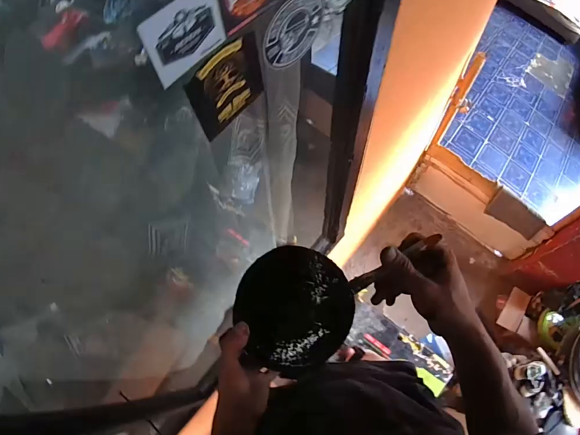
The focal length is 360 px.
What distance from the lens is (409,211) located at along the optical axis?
1.907 meters

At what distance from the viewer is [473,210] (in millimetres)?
1656

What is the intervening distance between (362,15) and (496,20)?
320.2 cm

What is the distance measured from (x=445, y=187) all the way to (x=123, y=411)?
167.0 centimetres

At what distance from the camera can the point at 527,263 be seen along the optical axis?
1.508 meters

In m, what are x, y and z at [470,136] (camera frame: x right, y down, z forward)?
(1.107, -0.509, 1.992)

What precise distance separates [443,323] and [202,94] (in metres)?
0.312

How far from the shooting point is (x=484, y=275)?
1.748 m

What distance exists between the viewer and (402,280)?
0.352 metres

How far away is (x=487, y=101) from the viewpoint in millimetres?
2087

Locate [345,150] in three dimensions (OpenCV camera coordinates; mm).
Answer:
(96, -118, 620)

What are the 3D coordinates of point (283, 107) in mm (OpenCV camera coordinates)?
(-12, -151, 480)

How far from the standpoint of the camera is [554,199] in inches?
72.66

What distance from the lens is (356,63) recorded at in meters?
0.434

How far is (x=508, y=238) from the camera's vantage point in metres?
1.581

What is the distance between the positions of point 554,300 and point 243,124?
1719 mm
